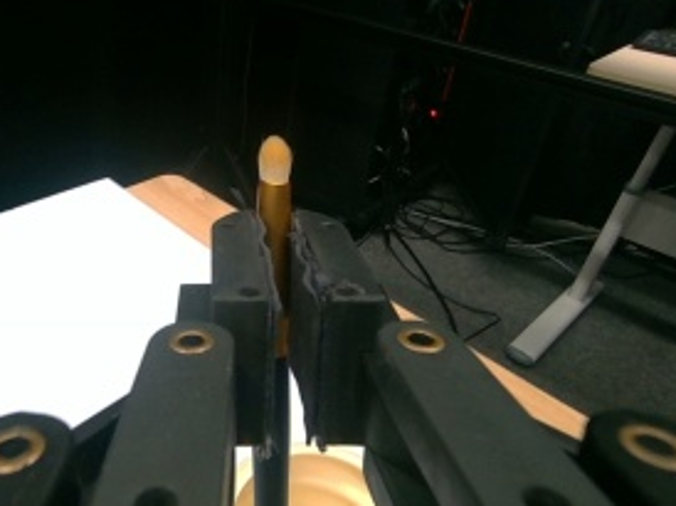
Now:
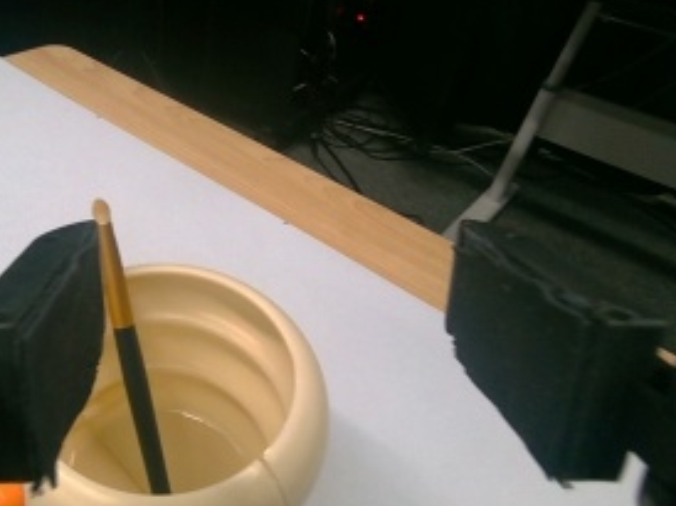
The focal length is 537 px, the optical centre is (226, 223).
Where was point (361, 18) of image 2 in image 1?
[434, 113]
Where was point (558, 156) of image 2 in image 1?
[646, 253]
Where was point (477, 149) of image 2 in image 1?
[557, 244]
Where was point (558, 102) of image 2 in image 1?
[643, 205]
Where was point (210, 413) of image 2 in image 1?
out of view
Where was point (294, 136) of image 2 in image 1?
[368, 228]
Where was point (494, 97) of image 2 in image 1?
[573, 192]
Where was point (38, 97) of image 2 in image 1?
[163, 234]
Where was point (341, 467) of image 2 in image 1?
out of view
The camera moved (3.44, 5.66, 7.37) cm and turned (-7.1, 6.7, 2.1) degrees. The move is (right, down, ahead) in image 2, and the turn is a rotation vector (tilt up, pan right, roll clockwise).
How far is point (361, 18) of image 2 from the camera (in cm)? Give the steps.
In image 1: (434, 113)
Lens distortion: small
With the camera's turn undone = (434, 113) rotated by (7.1, -6.7, -2.1) degrees = (365, 41)
Shift in y = 41 − 18 = 23 px
Pixels from centre = 41 − 223 = -182 px
Depth = (focal length × move down − pixels from centre × move ahead) / shift = (537 × 5.66 − (-182) × 7.37) / 23 = (3039.42 − (-1341.34)) / 23 = 4380.76 / 23 = 190.5 cm
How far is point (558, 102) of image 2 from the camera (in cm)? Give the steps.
In image 1: (643, 205)
Lens distortion: small
With the camera's turn undone = (643, 205) rotated by (7.1, -6.7, -2.1) degrees = (553, 128)
Shift in y = 128 − 102 = 26 px
Pixels from centre = 128 − 223 = -95 px
Depth = (focal length × move down − pixels from centre × move ahead) / shift = (537 × 5.66 − (-95) × 7.37) / 26 = (3039.42 − (-700.15)) / 26 = 3739.57 / 26 = 143.8 cm
